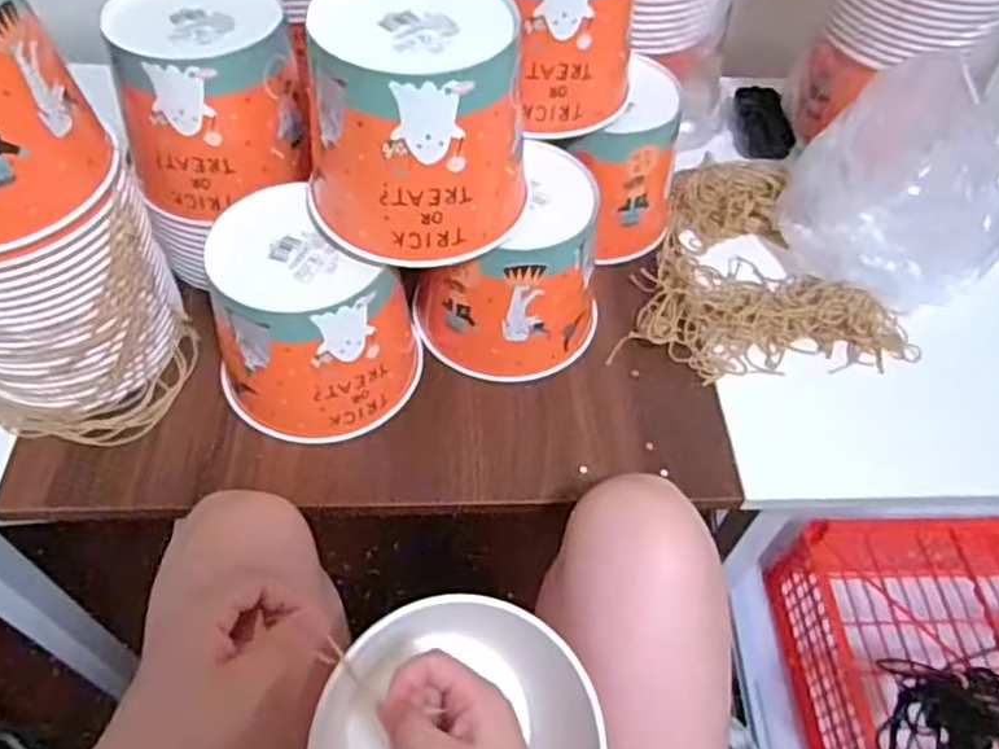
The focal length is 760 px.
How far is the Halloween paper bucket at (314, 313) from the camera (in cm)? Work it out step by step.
Edge pixels: (304, 183), (304, 445)
Physical size ≈ 19.7 cm
Size in pixels = 445 - 183 = 262 px
Distance from the camera = focal length · physical size / size in pixels = 760 · 19.7 / 262 = 57.1 cm
